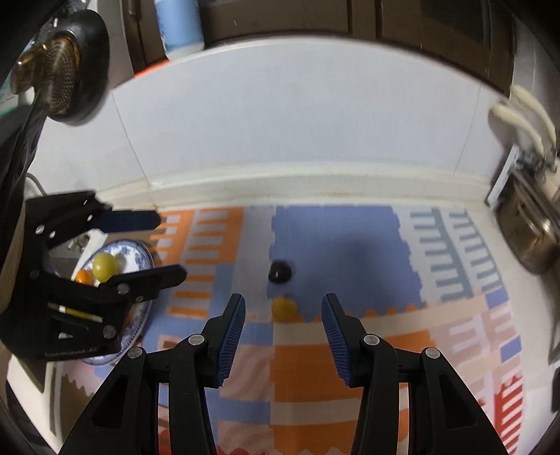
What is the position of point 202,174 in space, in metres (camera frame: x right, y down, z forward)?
(-0.136, -0.110, 0.331)

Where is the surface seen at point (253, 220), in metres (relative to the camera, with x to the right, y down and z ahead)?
(-0.044, -0.030, 0.316)

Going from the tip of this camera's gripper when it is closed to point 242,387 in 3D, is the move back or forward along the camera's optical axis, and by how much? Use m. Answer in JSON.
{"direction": "forward", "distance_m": 0.046}

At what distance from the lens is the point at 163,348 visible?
0.655ft

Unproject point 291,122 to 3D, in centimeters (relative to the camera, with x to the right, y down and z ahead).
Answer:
(1.0, -16.3, 26.6)

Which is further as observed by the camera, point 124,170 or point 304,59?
point 124,170

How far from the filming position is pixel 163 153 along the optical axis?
29.4cm

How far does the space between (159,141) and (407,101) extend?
0.381m

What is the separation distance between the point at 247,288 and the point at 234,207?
0.144 meters

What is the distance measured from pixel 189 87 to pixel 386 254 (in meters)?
0.349

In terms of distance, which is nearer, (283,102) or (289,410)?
(289,410)

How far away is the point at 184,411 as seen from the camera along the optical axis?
40 mm

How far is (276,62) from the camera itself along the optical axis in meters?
0.197

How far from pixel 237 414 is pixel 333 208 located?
30.1cm

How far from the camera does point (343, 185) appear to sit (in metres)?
0.330

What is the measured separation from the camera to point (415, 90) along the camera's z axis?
0.204 meters

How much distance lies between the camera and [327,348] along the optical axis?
19.8 cm

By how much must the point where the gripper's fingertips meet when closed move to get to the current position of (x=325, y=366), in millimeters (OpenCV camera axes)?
(41, 88, 57)

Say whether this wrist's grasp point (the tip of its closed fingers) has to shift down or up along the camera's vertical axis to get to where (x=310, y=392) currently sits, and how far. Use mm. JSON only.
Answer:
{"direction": "down", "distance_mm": 110}

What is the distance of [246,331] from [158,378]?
0.164 m

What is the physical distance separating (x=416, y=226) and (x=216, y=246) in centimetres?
30.4

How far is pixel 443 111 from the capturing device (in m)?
0.218

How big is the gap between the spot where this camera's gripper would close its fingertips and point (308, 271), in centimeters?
13.3

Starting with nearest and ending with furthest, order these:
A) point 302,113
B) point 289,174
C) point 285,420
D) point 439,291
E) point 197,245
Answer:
point 285,420 → point 439,291 → point 302,113 → point 197,245 → point 289,174

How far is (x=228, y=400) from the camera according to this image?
166 mm

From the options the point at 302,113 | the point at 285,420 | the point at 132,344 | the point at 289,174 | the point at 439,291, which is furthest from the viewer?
the point at 289,174
